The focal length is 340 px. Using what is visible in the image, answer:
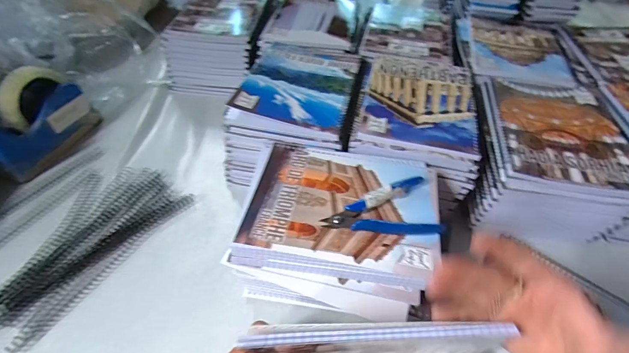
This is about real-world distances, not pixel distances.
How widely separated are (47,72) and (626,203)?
780 mm

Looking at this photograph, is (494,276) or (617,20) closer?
(494,276)

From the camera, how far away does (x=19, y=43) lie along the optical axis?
50.6 cm

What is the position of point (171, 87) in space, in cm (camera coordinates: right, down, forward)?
(-27.3, -16.9, 65.7)

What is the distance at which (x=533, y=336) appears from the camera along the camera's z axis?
250 millimetres

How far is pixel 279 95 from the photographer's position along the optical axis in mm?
459

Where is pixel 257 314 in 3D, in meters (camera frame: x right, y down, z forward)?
(-0.064, 0.156, 0.389)

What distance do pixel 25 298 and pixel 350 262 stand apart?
1.199 feet

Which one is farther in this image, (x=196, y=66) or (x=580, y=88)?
(x=196, y=66)

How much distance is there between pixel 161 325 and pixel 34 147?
34.0 cm

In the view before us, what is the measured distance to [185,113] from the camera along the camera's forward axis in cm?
60.9

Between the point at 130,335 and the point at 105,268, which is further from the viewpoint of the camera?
the point at 105,268

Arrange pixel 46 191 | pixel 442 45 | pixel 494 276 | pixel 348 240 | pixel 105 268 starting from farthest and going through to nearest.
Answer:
1. pixel 442 45
2. pixel 46 191
3. pixel 105 268
4. pixel 348 240
5. pixel 494 276

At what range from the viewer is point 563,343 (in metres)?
0.24

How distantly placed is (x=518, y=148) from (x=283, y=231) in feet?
0.96

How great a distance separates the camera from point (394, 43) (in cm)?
57.3

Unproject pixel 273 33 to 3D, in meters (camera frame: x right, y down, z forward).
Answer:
(-0.071, -0.246, 0.591)

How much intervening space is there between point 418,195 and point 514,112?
203mm

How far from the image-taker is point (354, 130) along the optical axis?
0.43 m

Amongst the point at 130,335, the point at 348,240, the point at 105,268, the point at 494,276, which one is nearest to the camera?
the point at 494,276

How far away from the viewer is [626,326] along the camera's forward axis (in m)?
0.37

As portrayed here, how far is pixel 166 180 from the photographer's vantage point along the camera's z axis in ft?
1.69

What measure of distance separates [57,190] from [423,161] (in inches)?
19.99
